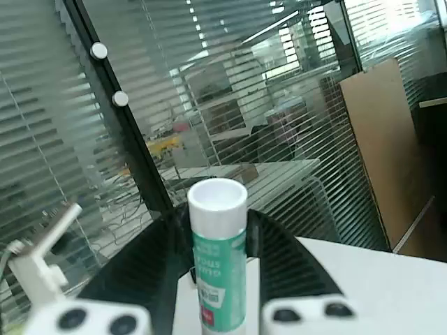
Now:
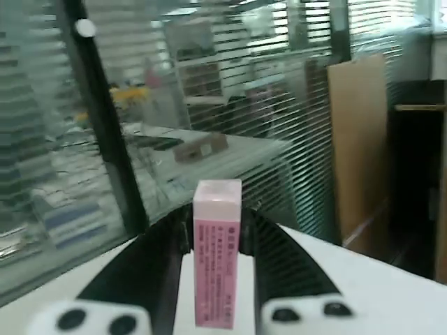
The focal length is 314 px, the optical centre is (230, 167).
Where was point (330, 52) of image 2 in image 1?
[341, 66]
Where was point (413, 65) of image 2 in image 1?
[429, 61]
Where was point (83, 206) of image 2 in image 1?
hidden
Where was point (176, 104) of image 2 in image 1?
[203, 144]
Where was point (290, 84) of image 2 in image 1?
[308, 104]
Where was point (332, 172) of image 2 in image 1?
[366, 179]
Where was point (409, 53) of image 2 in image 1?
[422, 50]
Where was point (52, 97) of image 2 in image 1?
[96, 159]
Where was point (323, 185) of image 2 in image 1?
[361, 194]
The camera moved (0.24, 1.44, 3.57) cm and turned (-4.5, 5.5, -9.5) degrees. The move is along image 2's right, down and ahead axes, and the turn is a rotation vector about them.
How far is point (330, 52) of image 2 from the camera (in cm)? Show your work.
Same point in image 1: (341, 66)
Lens distortion: small
With the camera's turn undone = (341, 66) rotated by (4.5, -5.5, 9.5) degrees = (328, 59)
Parallax in y = 59 - 52 = 7 px, too small to triangulate
Estimated depth ≈ 112.3 cm
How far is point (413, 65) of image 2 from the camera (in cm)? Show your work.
Same point in image 1: (429, 61)
Lens distortion: small
With the camera's turn undone = (429, 61) rotated by (4.5, -5.5, 9.5) degrees = (409, 71)
Parallax in y = 71 - 65 = 6 px, too small to triangulate
Estimated depth ≈ 155.3 cm
